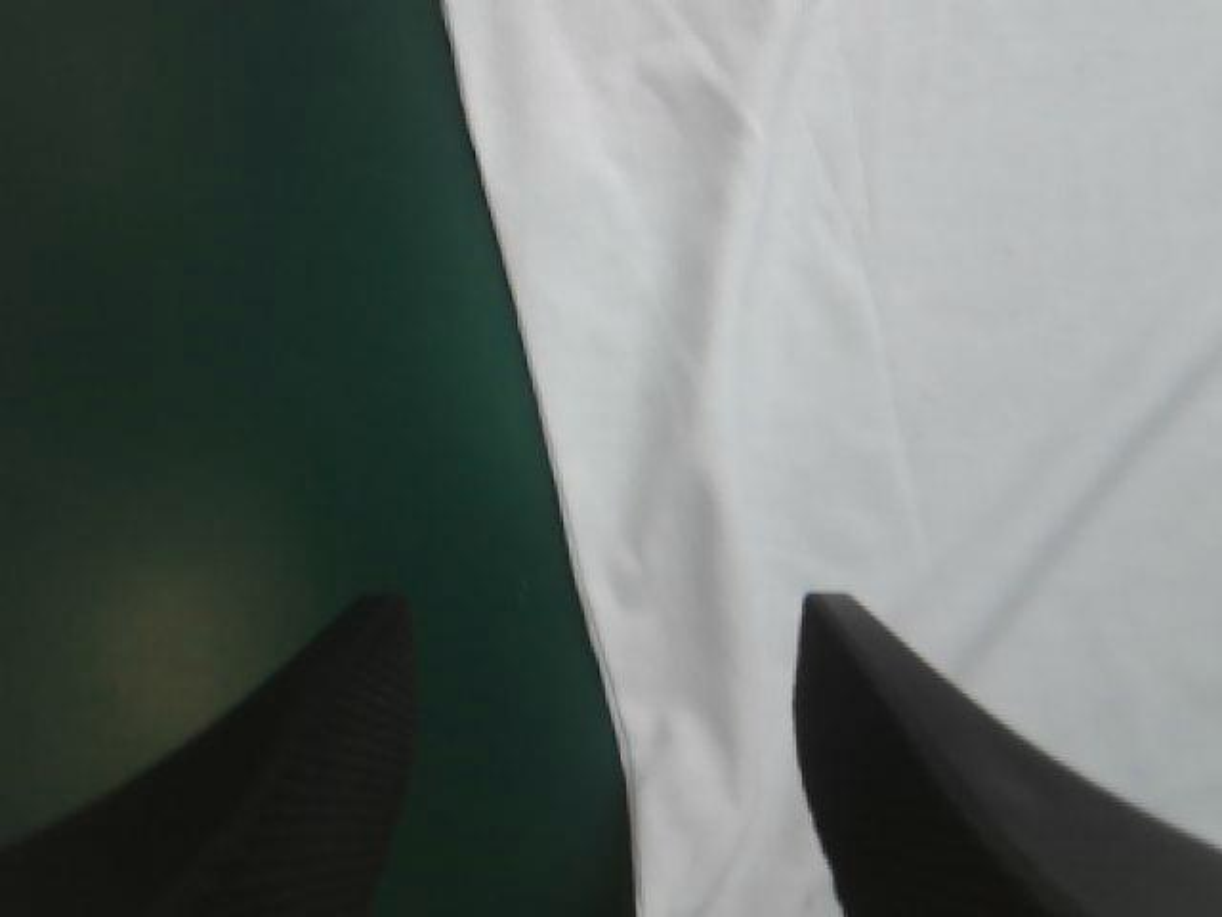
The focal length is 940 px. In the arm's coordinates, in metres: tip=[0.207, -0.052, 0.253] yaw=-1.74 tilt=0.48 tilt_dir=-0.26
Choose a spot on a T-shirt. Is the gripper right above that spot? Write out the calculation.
T-shirt: pixel (900, 346)
Going straight down, the gripper lands at: (585, 577)
Error right in the image: about 0.104 m
Error up in the image: about 0.072 m
Image right, in the arm's axes = (cos(yaw), sin(yaw)) = (cos(-1.74), sin(-1.74)) = (-0.168, -0.986)
Image up, in the arm's axes = (-sin(yaw), cos(yaw)) = (0.986, -0.168)
Move = error right * image right + error up * image up = 0.104 * (-0.168, -0.986) + 0.072 * (0.986, -0.168) = (0.054, -0.115) m
Target = tip + move = (0.207, -0.052) + (0.054, -0.115) = (0.261, -0.167) m
Length of the move = sqrt(0.054^2 + (-0.115)^2) = 0.127 m
Lined up (within 0.02 m)? 0.127 >= 0.02, so no
